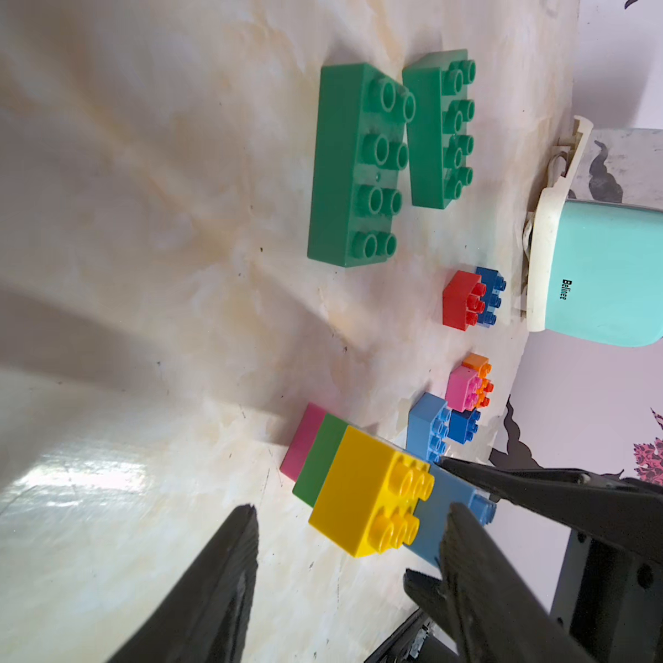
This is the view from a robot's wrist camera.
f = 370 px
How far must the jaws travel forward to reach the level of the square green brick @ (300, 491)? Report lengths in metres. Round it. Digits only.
0.03

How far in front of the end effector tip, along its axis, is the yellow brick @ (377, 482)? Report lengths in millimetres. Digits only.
19

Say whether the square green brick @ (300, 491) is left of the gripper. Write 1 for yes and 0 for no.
1

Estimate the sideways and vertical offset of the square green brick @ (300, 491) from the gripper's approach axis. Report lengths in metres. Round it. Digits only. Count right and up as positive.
(-0.02, -0.03)

